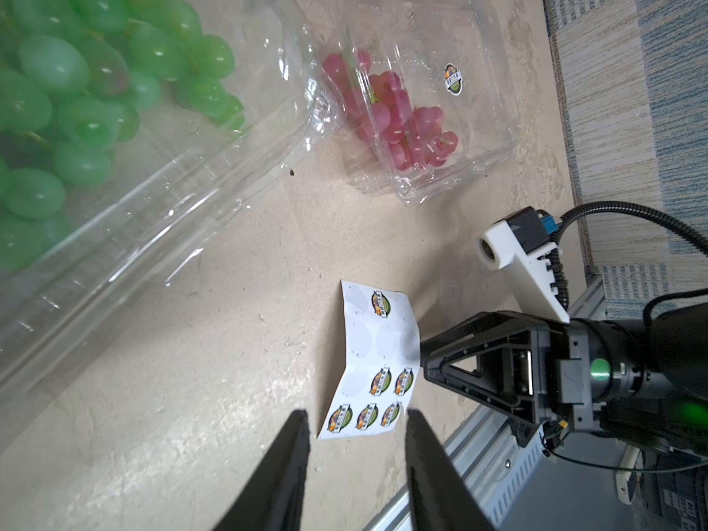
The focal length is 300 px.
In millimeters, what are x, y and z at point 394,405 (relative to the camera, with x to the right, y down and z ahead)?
(33, 109, 249)

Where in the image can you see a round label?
(453, 79)

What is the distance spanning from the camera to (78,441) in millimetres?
144

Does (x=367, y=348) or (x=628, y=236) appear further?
(x=628, y=236)

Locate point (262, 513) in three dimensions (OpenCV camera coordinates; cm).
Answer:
(-2.0, 5.1, 6.7)

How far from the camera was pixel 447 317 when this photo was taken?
0.302m

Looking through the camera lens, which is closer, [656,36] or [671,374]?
[671,374]

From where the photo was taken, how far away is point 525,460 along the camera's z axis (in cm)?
37.8

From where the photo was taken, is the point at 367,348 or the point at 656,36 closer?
the point at 367,348

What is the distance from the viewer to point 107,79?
11.8cm

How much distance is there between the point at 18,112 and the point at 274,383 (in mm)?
167

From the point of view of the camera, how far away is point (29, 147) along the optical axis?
10.6 cm

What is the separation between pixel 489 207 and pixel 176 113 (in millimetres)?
328

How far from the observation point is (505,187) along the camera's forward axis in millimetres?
385

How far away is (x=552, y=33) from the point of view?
0.548 meters

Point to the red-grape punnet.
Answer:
(426,114)

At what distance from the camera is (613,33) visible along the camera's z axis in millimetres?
483

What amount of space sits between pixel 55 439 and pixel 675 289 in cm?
79.7

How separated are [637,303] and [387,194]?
608 mm
